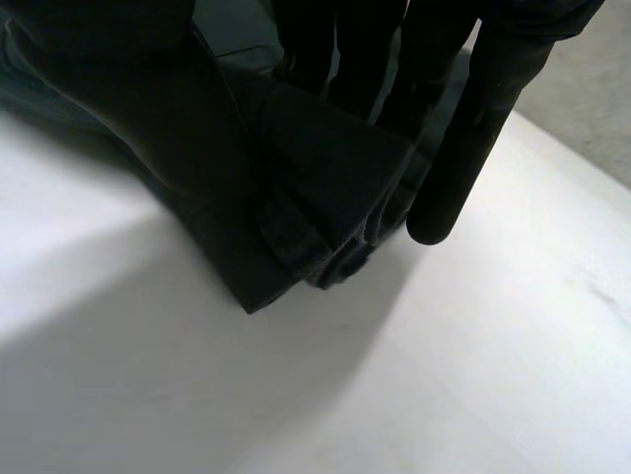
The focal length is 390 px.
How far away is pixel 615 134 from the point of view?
51.7 cm

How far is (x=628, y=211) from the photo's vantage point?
1.595 ft

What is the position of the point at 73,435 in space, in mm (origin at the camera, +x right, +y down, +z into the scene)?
(-111, 94, 179)

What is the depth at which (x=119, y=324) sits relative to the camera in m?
0.211

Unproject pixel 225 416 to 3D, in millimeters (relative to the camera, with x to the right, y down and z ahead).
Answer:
(-46, 97, 206)

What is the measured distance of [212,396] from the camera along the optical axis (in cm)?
20.8

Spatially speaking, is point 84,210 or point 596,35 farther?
point 596,35

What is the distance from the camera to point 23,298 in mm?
202

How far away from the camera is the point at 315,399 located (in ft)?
0.745

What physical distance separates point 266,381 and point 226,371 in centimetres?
2.4

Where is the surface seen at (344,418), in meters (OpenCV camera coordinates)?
(0.019, 0.108, 0.226)

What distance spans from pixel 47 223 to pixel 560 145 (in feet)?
1.982

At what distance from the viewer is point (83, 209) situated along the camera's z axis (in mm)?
236

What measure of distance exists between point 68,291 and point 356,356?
0.568 feet

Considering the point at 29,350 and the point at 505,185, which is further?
the point at 505,185

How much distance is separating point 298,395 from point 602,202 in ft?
1.527

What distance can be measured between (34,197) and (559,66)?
24.15 inches

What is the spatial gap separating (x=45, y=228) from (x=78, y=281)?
0.040 m

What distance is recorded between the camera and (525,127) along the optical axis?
1.742 ft

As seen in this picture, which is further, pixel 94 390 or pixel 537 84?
pixel 537 84

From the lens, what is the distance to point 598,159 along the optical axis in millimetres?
536
